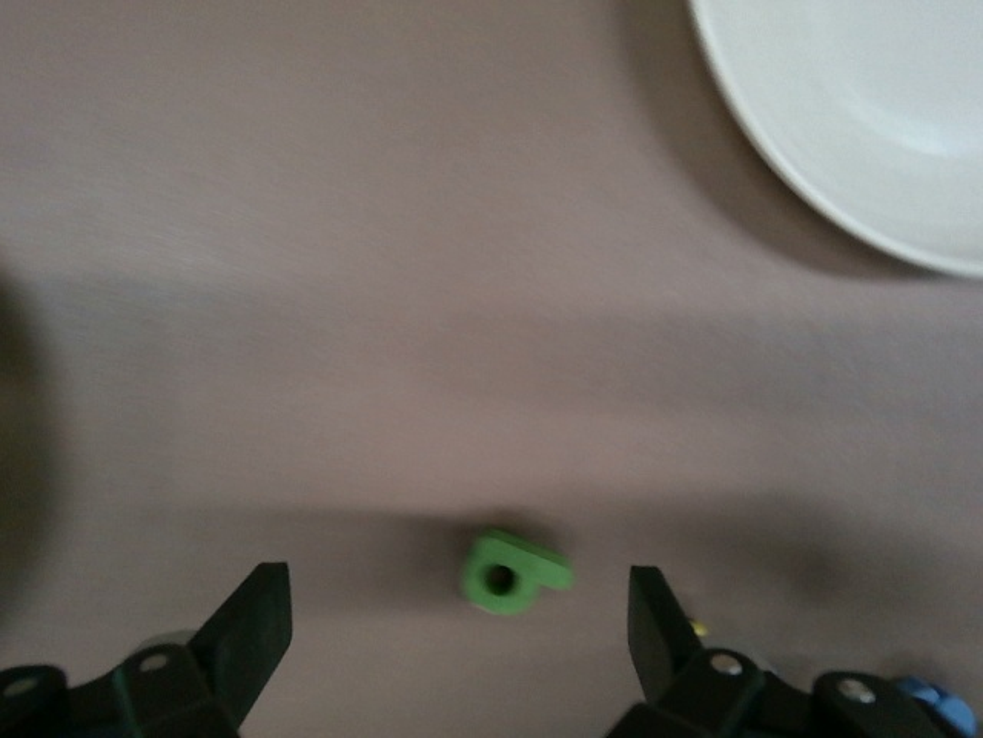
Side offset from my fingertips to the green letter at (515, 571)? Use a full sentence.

The lateral shift required before the jaws line up with the green letter at (515, 571) is 0.016 m right.

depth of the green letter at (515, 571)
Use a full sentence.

The range from the camera to the green letter at (515, 571) is 0.191 m.

